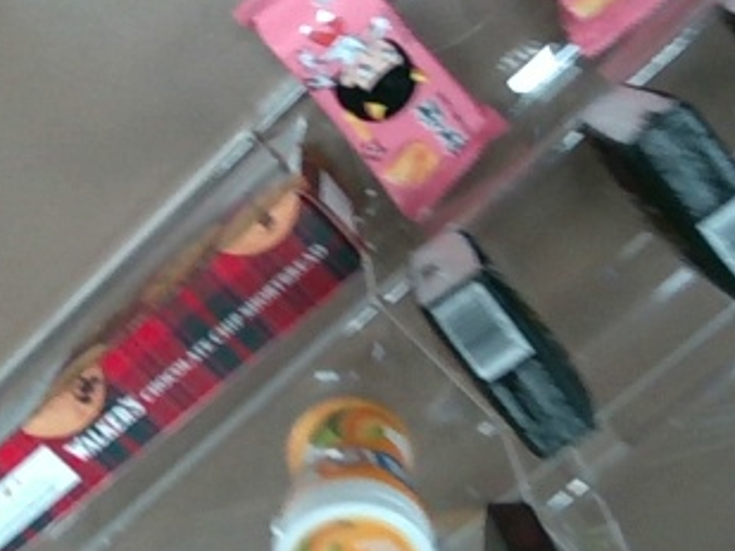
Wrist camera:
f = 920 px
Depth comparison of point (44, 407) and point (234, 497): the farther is point (234, 497).
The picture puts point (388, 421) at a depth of 14.8 inches.
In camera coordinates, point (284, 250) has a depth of 13.3 inches.
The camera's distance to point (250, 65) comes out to 16.8 inches.
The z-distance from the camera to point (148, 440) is 14.3 inches.
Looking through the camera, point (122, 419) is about 14.1 inches away.
